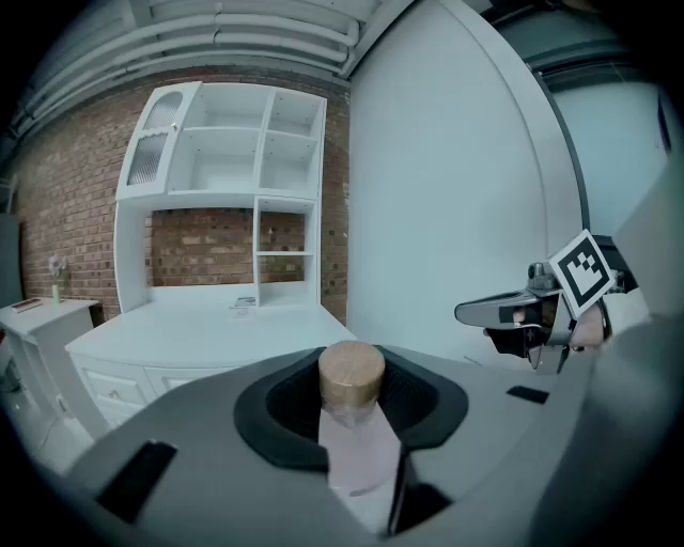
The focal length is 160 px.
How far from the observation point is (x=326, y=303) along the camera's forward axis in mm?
1140

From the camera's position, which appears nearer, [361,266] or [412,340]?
[412,340]

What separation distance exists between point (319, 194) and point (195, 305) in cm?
82.8

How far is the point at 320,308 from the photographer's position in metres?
0.714

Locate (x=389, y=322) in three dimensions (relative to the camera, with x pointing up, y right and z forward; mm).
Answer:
(-256, 239, 795)

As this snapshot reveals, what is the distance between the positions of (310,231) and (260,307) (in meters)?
0.444

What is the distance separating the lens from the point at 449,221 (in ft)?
1.602

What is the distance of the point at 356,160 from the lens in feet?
3.251

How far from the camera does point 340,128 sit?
1005 mm

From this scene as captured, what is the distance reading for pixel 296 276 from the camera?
102.1 cm

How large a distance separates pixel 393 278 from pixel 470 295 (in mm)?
367

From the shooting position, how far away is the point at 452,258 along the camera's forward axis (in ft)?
1.609

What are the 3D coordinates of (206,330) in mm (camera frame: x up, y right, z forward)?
(-198, -464, 434)

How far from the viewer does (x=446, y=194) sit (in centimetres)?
48.4

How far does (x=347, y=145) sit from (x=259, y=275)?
113.6 cm

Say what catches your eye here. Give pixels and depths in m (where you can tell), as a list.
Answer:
- wooden cap (352, 372)
- table (203, 333): 0.411 m
- small clear bottle (358, 442)

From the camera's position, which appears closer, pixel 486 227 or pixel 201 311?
pixel 486 227

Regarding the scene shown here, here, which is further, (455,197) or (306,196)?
(306,196)
